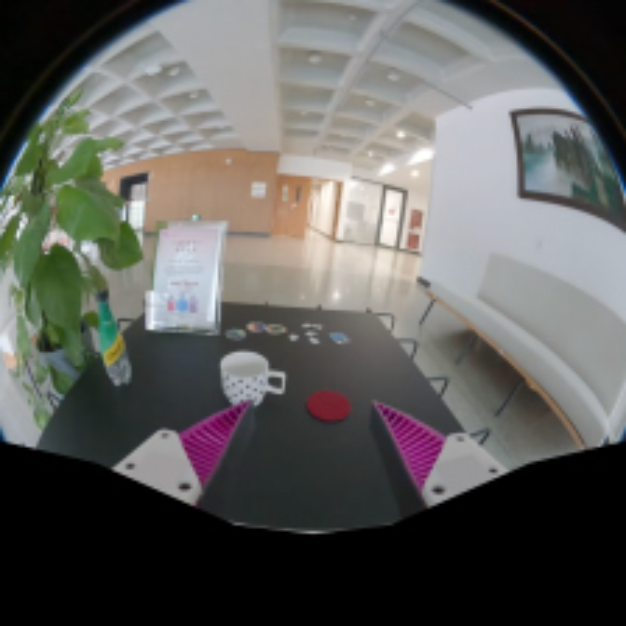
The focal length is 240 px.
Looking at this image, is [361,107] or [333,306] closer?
[333,306]

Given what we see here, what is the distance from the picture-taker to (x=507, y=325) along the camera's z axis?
108.2 cm

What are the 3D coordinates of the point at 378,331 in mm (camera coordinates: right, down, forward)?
(229, 66, 836)

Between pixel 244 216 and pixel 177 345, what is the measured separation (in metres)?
7.072

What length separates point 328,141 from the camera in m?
5.292

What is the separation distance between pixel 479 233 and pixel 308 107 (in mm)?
3700

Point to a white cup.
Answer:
[252, 375]

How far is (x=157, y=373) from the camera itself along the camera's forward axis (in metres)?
0.464

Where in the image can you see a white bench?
(532, 336)

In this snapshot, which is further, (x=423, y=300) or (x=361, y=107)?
(x=361, y=107)

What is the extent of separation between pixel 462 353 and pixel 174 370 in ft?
5.559

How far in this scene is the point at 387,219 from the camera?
7145 millimetres

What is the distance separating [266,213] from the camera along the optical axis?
6.841 metres

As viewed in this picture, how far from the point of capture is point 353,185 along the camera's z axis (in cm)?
663.2

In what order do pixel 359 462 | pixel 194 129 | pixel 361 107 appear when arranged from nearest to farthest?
pixel 359 462 < pixel 361 107 < pixel 194 129

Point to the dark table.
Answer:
(169,378)

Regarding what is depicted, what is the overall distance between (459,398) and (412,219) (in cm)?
745.3

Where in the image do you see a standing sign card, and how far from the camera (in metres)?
[188,278], 0.645 metres

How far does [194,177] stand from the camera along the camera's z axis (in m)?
6.047

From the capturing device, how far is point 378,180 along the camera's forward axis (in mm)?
6615

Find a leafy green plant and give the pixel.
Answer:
[62,224]

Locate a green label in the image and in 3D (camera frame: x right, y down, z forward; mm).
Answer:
[110,342], at (-398, 59, 348)

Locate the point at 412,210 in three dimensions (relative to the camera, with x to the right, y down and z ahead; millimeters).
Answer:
(3242, -3326, 7077)
